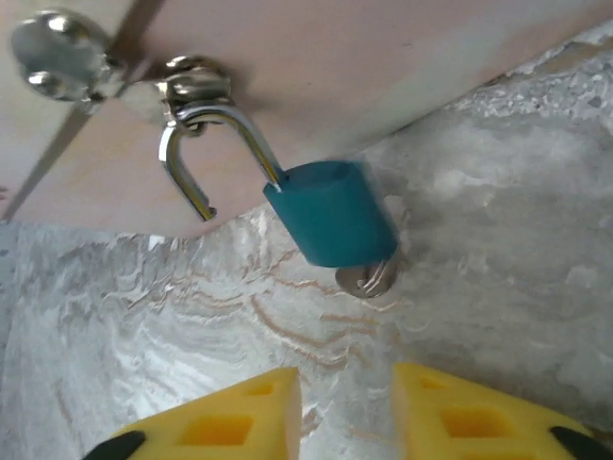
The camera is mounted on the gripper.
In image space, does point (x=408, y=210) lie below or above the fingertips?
above
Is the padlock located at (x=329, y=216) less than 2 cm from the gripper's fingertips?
no
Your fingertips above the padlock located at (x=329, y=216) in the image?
no
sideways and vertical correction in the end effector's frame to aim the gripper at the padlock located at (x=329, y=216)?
0.4 cm to the left, then 3.7 cm up
